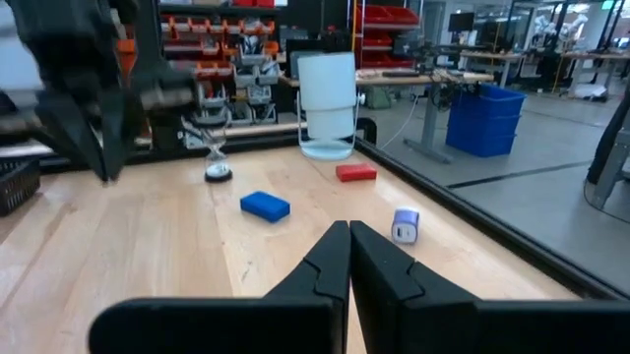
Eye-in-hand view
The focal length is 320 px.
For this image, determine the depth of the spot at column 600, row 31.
about 4.46 meters

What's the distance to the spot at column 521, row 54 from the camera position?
about 4.72 meters

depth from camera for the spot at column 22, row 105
about 0.27 meters

